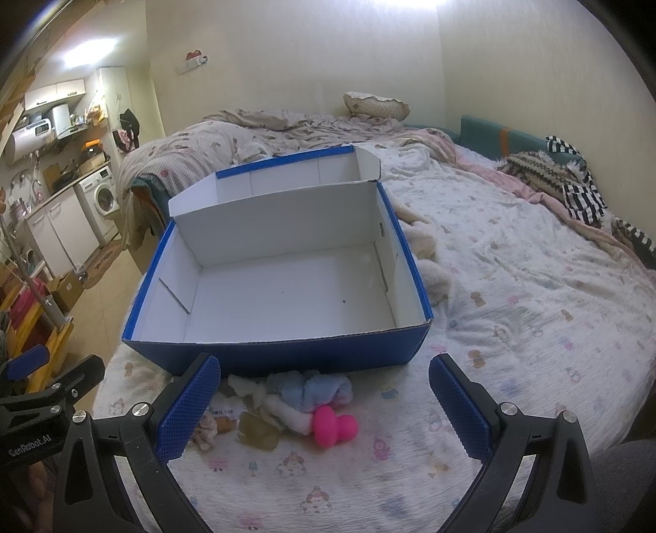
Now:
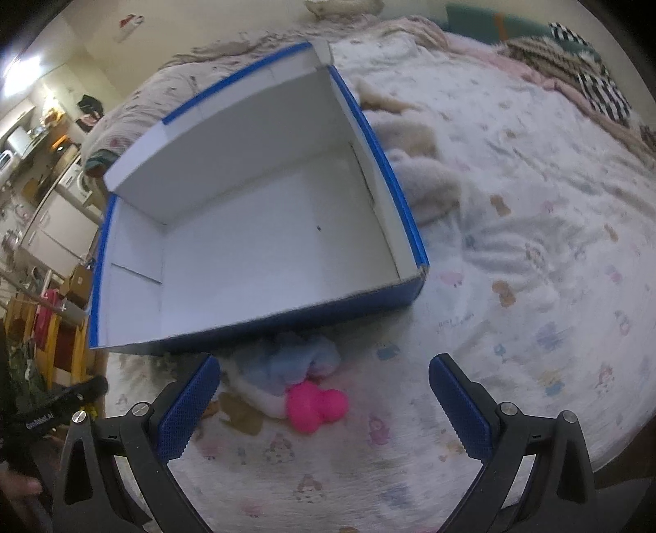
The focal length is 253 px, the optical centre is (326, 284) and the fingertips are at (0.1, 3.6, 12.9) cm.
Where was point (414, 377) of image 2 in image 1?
[409, 411]
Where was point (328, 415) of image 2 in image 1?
[342, 434]
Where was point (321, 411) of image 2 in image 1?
[337, 430]
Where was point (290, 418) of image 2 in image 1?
[313, 433]
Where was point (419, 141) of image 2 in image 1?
[424, 248]
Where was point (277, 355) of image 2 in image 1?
[311, 380]
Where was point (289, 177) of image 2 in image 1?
[318, 259]
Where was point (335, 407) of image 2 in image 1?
[349, 429]
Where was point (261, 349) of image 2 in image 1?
[295, 375]
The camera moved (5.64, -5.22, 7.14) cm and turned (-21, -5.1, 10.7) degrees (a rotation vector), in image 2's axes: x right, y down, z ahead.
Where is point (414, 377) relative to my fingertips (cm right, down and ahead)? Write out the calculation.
Match in image 1: (409, 411)
Lens distortion: too large to triangulate
Estimated depth ≈ 19.4 cm
Right of the camera ≈ 7.4 cm
Down from the camera ≈ 7.9 cm
From the fingertips = (right, down, depth) − fingertips = (7.4, 7.9, 19.4) − (0.1, 3.6, 12.9) = (7.3, 4.3, 6.5) cm
Between the fingers? no
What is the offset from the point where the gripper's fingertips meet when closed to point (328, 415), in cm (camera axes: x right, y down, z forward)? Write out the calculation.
Match in image 1: (342, 434)
Lens distortion: too large to triangulate
Estimated depth ≈ 18.3 cm
Right of the camera ≈ 0.1 cm
Down from the camera ≈ 10.4 cm
From the fingertips = (right, down, depth) − fingertips = (0.1, 10.4, 18.3) − (0.1, 3.6, 12.9) = (0.0, 6.8, 5.4) cm
Between the fingers? no
